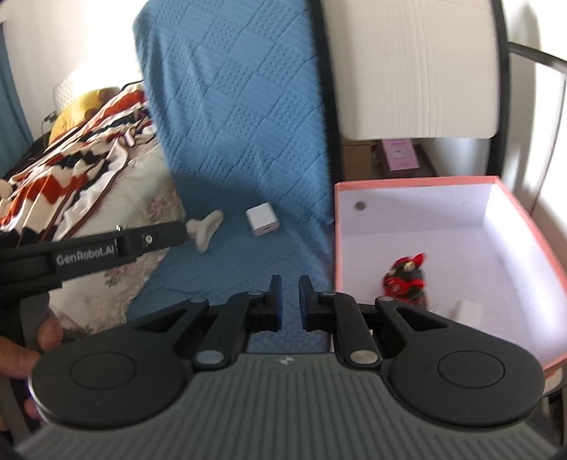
**Question:** Camera-wise, the spot at pixel <133, 203> or the spot at pixel <215, 68>, which is closer?
**Answer:** Pretty sure it's the spot at pixel <215, 68>.

**Question:** Camera-wise, the spot at pixel <102, 166> or the spot at pixel <224, 325>, which is closer?
**Answer:** Pretty sure it's the spot at pixel <224, 325>.

**Question:** Camera-wise, the spot at pixel <190, 57> or the spot at pixel <192, 132>, which is closer?
**Answer:** Pretty sure it's the spot at pixel <190, 57>.

**Question:** How far is the spot at pixel <102, 166> from the spot at pixel <224, 325>?
**Answer:** Around 74.1 centimeters, point to point.

**Question:** How far is the spot at pixel <75, 151> from where the picture was taken?
**Answer:** That's 63.2 centimeters.

